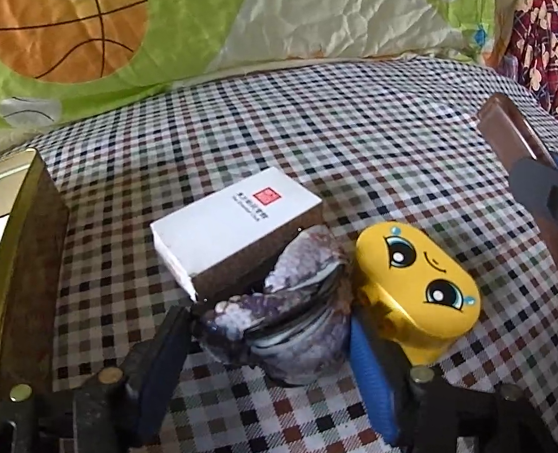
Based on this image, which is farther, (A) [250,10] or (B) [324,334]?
(A) [250,10]

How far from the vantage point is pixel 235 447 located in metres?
0.10

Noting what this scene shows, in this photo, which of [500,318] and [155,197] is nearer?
[500,318]

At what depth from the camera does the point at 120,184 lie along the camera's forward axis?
0.21 meters

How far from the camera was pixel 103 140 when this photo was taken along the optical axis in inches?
9.67

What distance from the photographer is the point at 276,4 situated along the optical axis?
0.888ft

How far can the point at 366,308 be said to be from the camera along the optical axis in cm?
11.3

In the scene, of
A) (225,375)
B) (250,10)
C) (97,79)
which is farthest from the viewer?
(250,10)

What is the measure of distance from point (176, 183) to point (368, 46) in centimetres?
30.6

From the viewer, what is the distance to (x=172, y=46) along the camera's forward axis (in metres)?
0.26

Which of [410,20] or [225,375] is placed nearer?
[225,375]

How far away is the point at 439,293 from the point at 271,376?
2.79 inches

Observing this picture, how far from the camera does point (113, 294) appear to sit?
14.7 centimetres

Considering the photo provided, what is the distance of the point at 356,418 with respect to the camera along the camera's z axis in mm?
109

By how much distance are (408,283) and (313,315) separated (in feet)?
0.14

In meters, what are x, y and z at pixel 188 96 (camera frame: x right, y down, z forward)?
(-0.091, -0.133, 0.301)

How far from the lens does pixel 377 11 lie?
31.6 centimetres

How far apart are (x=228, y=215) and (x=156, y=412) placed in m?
0.10

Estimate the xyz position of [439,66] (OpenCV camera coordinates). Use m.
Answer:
(0.228, -0.225, 0.371)

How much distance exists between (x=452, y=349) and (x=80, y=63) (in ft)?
1.12

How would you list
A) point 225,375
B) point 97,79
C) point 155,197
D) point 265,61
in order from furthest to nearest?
point 265,61
point 97,79
point 155,197
point 225,375

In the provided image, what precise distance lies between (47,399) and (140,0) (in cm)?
29.2

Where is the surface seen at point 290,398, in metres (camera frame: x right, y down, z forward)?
(0.005, 0.069, 0.116)
